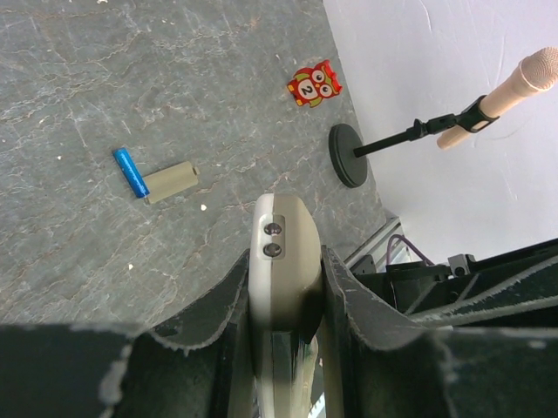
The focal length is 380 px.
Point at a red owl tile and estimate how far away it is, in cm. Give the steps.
Position in the image: (313, 86)
Opposite edges: (293, 95), (335, 73)
Apparent size = sqrt((335 - 293)**2 + (95 - 73)**2) = 47 px
Actual size ~ 7.0 cm
Distance from the camera = focal length * actual size / apparent size = 380 * 7.0 / 47 = 56.6 cm
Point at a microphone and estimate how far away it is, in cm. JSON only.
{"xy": [540, 71], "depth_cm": 44.6}
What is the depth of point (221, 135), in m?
0.42
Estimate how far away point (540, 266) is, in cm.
16.3
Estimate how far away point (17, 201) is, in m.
0.24
